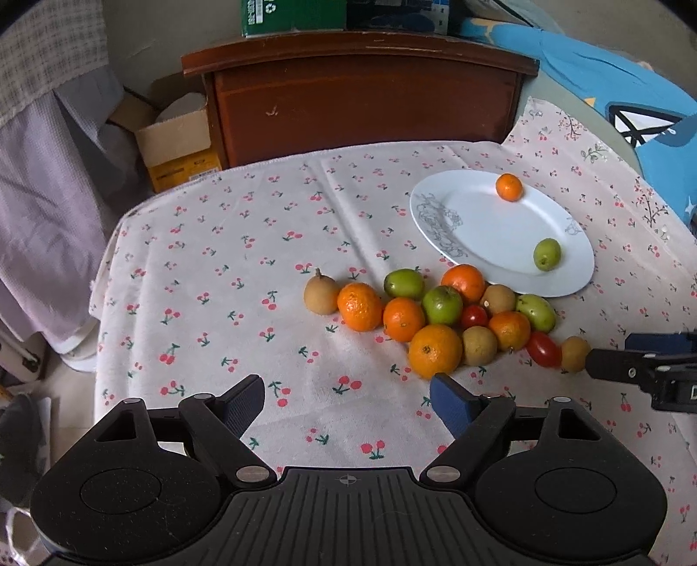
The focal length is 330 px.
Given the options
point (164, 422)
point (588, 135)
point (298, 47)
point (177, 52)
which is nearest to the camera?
point (164, 422)

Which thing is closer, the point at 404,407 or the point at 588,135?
the point at 404,407

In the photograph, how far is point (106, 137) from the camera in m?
0.34

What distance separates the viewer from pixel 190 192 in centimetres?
34.6

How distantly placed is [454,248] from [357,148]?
8.88 inches

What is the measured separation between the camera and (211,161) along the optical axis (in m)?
0.48

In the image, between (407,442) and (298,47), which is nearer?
(407,442)

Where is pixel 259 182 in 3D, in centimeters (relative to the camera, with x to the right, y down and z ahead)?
(-10.7, -14.0, 35.7)

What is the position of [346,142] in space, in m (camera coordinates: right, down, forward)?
(-0.005, -0.214, 0.403)

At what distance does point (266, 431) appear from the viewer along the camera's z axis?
7.04 inches

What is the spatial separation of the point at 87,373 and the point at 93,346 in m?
0.10

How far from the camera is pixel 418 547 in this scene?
1.55 inches

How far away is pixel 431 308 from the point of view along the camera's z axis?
8.44 inches

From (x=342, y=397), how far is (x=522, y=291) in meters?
0.16

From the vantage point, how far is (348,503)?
0.166ft

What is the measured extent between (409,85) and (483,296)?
309 millimetres

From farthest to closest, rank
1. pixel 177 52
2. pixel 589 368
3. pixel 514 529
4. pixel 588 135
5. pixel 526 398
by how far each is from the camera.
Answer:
pixel 177 52, pixel 588 135, pixel 526 398, pixel 589 368, pixel 514 529

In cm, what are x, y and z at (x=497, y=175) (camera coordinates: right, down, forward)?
(18.7, -15.9, 36.1)

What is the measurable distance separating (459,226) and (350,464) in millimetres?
239

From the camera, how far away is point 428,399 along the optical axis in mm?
193

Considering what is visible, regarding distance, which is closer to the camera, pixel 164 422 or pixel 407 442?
pixel 164 422

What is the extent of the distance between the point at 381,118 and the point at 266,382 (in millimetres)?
365

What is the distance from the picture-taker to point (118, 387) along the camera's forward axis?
187 mm
